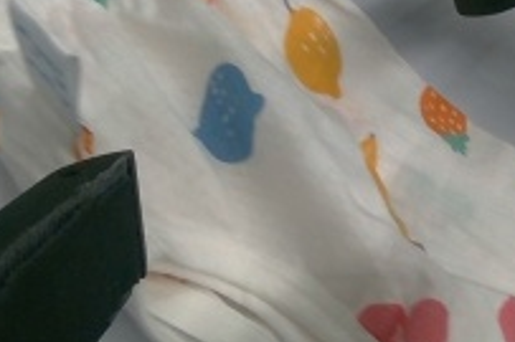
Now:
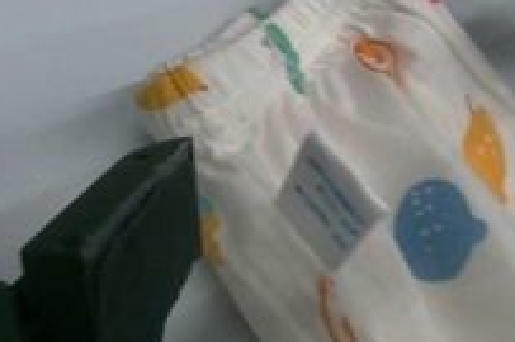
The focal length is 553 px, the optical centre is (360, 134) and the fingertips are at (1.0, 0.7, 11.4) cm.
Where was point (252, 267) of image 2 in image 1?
[19, 147]
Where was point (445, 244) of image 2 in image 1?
[239, 125]
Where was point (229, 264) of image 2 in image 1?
[4, 150]
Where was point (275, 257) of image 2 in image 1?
[33, 132]
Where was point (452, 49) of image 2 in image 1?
out of view
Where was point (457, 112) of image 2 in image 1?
[275, 13]
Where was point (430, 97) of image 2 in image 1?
out of view
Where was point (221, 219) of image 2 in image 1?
out of view
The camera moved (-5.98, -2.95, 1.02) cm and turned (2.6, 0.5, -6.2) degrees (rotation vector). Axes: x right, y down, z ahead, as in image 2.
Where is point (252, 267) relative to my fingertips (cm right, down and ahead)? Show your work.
In image 1: (19, 147)
Lens distortion: small
Corrected for the turn = (19, 147) rotated by (-2.6, -0.5, 6.2) degrees = (11, 135)
Disparity in x = 11 - 252 = -241 px
Pixels from centre = 11 - 360 = -349 px
Depth = (focal length * move right - pixels from centre * move ahead) / disparity = (553 * (-5.98) - (-349) * 1.02) / (-241) = (-3306.94 - (-355.98)) / (-241) = -2950.96 / (-241) = 12.2 cm
Right of the camera = (x - centre x) * depth / focal length = (252 - 360) * 12.2 / 553 = -2.4 cm
Down from the camera = (y - centre y) * depth / focal length = (267 - 134) * 12.2 / 553 = 2.9 cm
Offset = (right, down, depth) - fingertips = (-2.4, 2.9, 12.2) - (1.0, 0.7, 11.4) = (-3.4, 2.2, 0.8) cm
Between the fingers? no
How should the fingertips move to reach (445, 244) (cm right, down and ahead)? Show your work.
In image 1: (239, 125)
Lens distortion: small
Corrected for the turn = (239, 125) rotated by (-2.6, -0.5, 6.2) degrees = (234, 137)
Disparity in x = 234 - 445 = -211 px
Pixels from centre = 234 - 360 = -126 px
Depth = (focal length * move right - pixels from centre * move ahead) / disparity = (553 * (-5.98) - (-126) * 1.02) / (-211) = (-3306.94 - (-128.52)) / (-211) = -3178.42 / (-211) = 15.1 cm
Right of the camera = (x - centre x) * depth / focal length = (445 - 360) * 15.1 / 553 = 2.3 cm
Down from the camera = (y - centre y) * depth / focal length = (244 - 134) * 15.1 / 553 = 3.0 cm
Offset = (right, down, depth) - fingertips = (2.3, 3.0, 15.1) - (1.0, 0.7, 11.4) = (1.3, 2.3, 3.7) cm
Between the fingers? no
